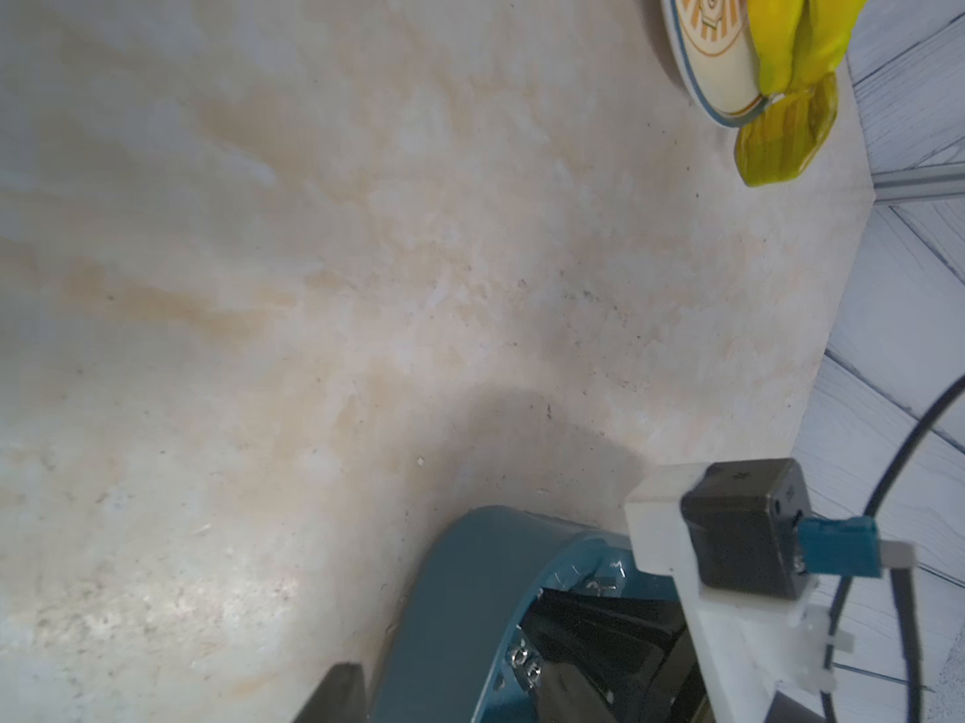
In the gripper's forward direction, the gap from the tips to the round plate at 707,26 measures 0.25 metres.
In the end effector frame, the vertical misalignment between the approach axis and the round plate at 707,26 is 0.16 metres up.
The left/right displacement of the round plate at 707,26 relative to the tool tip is 0.15 metres to the right.
